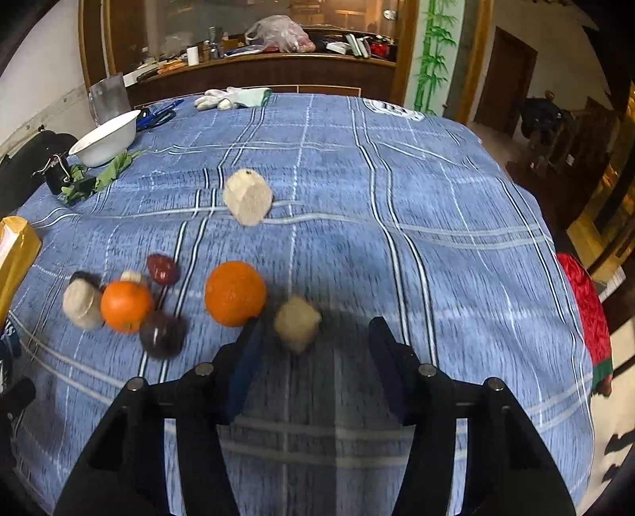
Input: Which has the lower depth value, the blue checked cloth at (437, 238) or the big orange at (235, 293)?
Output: The big orange
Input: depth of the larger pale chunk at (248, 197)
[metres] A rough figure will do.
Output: 0.16 metres
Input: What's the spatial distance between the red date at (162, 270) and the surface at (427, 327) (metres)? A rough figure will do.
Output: 0.17 metres
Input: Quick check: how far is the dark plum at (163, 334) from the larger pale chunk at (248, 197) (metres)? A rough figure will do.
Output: 0.11 metres
